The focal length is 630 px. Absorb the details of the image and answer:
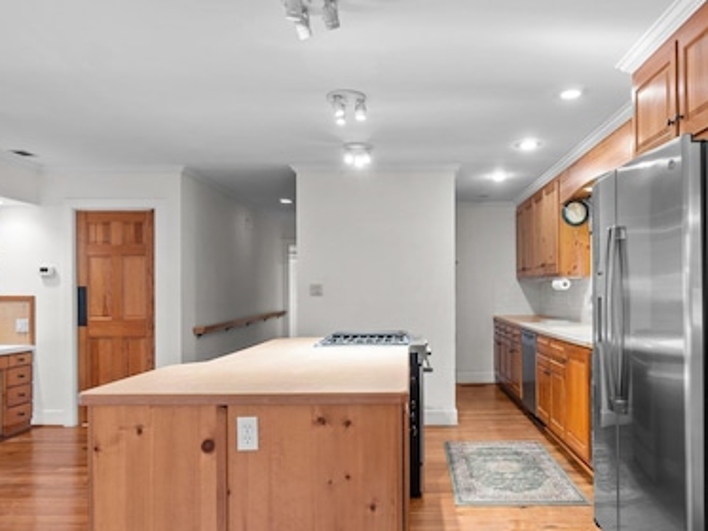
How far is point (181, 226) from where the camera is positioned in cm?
609

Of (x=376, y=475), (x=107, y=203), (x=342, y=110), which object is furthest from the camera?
(x=107, y=203)

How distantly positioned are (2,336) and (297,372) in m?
4.68

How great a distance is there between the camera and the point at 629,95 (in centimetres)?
375

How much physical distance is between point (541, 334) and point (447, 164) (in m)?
1.76

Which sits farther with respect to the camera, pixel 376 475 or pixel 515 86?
pixel 515 86

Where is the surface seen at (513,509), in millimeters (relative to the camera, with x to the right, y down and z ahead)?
(920, 1406, 3513)

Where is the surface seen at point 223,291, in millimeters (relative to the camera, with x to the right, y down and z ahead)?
(-1477, 306, 7349)

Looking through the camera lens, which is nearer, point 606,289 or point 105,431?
point 105,431

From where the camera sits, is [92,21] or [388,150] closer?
[92,21]

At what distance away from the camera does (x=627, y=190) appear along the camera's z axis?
2.67m

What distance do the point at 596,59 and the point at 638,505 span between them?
215 centimetres

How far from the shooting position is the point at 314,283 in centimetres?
589

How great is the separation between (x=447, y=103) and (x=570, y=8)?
1.33 meters

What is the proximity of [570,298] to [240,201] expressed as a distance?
13.7 feet

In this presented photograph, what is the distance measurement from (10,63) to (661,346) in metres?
3.40

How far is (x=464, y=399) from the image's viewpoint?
22.9 ft

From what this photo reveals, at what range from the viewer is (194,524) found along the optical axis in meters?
2.17

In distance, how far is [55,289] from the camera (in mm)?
6115

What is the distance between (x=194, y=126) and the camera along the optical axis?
464 centimetres

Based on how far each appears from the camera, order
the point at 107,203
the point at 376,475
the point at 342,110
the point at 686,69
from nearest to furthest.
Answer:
1. the point at 376,475
2. the point at 686,69
3. the point at 342,110
4. the point at 107,203

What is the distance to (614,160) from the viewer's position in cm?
433

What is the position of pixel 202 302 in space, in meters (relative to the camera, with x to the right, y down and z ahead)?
(-1.54, 0.39, 6.61)
